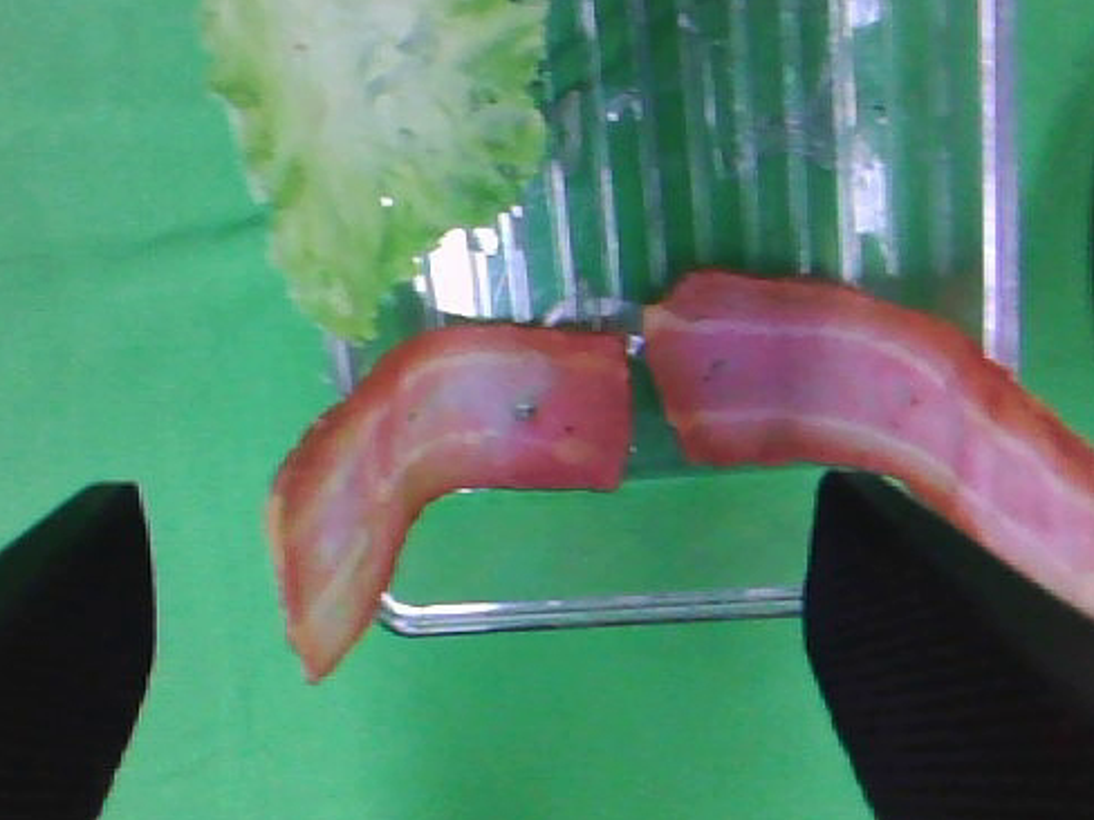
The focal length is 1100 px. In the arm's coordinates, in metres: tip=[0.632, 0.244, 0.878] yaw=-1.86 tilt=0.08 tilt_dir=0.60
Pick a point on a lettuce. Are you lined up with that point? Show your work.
Lettuce: at (373, 32)
Spot straight below the gripper: (504, 209)
Offset right in the picture ≈ -0.030 m
Offset up in the picture ≈ 0.041 m
Picture right, in the arm's axes = (cos(yaw), sin(yaw)) = (cos(-1.86), sin(-1.86)) = (-0.285, -0.958)
Picture up, in the arm's axes = (-sin(yaw), cos(yaw)) = (0.958, -0.285)
Move = offset right × picture right + offset up × picture up = -0.030 × (-0.285, -0.958) + 0.041 × (0.958, -0.285) = (0.048, 0.017) m
New position = tip + move = (0.632, 0.244) + (0.048, 0.017) = (0.680, 0.261) m
Distance to move = √(0.048² + 0.017²) = 0.051 m
Lined up (within 0.02 m)? 0.051 ≥ 0.02, so no
